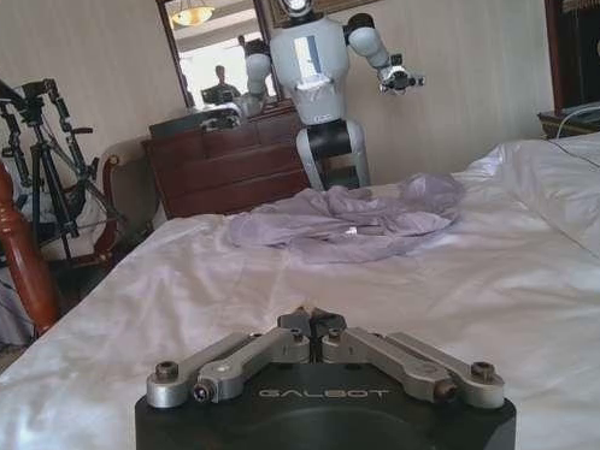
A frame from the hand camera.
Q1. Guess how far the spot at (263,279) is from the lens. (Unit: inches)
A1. I'd estimate 39.0 inches.

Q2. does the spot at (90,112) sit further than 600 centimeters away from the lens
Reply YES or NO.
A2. NO

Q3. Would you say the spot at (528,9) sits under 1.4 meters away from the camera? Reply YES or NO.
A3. NO

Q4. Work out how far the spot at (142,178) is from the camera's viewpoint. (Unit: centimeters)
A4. I'd say 314.3 centimeters.

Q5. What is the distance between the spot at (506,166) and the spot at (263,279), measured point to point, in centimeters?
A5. Looks like 83.2 centimeters.

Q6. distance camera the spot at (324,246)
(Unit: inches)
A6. Its depth is about 40.2 inches.

